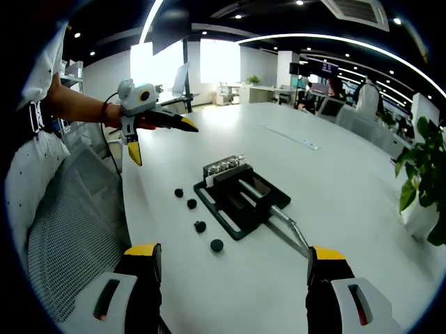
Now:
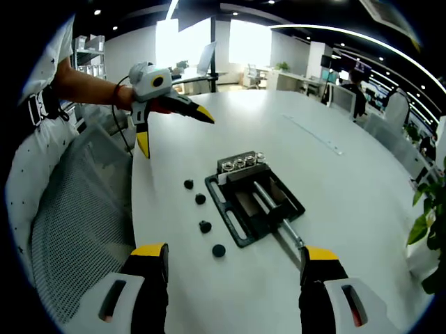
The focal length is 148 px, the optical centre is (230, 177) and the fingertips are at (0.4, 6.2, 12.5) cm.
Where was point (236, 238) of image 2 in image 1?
[231, 232]
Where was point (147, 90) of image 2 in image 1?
[135, 104]
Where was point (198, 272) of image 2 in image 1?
[199, 269]
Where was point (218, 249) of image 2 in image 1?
[216, 243]
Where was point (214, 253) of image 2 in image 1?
[213, 248]
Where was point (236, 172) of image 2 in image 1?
[221, 173]
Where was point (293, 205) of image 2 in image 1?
[278, 195]
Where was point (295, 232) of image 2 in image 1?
[285, 215]
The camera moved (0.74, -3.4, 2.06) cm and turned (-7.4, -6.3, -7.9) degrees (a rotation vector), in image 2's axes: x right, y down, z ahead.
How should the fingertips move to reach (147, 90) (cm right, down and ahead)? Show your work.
In image 1: (135, 104)
Lens distortion: too large to triangulate
Depth by eye ≈ 19.1 cm
Right of the camera ≈ -14.2 cm
Down from the camera ≈ -14.9 cm
From the fingertips = (right, down, depth) - fingertips = (-14.2, -14.9, 19.1) - (0.4, 6.2, 12.5) = (-14.6, -21.1, 6.6) cm
Between the fingers? no
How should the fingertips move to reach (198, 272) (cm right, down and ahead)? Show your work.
In image 1: (199, 269)
Lens distortion: too large to triangulate
Depth by eye ≈ 17.5 cm
Right of the camera ≈ -4.6 cm
Down from the camera ≈ 13.4 cm
From the fingertips = (right, down, depth) - fingertips = (-4.6, 13.4, 17.5) - (0.4, 6.2, 12.5) = (-5.0, 7.2, 5.0) cm
Between the fingers? no
